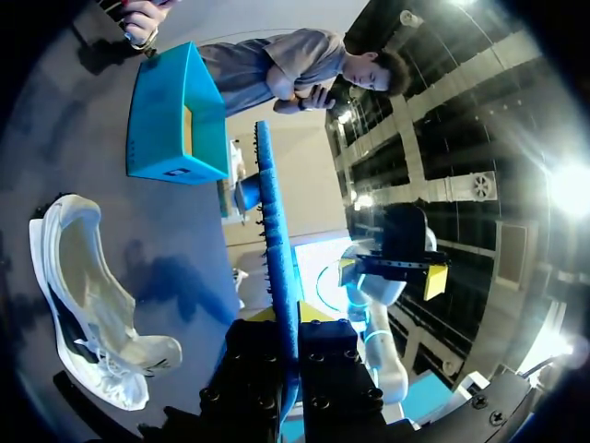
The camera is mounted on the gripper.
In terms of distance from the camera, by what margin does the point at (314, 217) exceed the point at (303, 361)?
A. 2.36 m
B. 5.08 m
A

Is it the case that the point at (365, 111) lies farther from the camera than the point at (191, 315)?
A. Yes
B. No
A

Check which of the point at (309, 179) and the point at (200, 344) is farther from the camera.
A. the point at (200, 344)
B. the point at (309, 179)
B

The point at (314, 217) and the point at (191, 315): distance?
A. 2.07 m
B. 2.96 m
A

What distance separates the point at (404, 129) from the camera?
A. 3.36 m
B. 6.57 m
A

